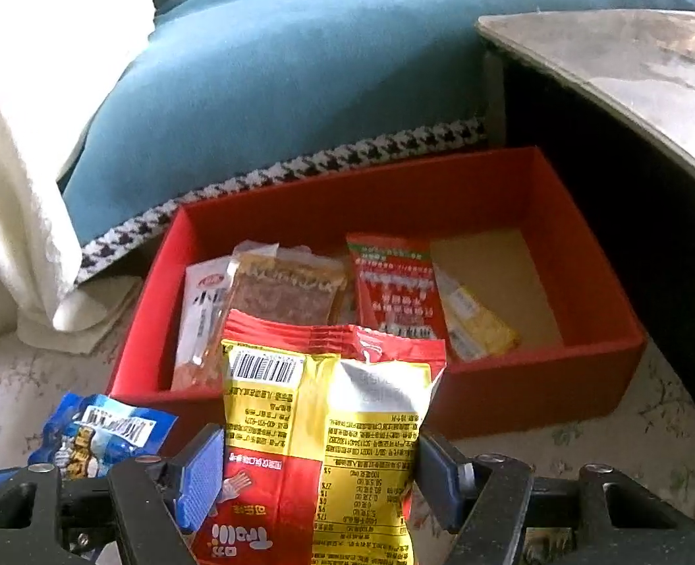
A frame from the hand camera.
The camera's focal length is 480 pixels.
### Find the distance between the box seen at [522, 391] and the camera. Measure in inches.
8.9

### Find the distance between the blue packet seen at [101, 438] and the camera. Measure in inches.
7.5

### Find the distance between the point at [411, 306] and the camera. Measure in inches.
11.8

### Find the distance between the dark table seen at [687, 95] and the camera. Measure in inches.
8.8

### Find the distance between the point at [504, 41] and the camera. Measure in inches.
11.9

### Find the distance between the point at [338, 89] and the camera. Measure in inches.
13.7

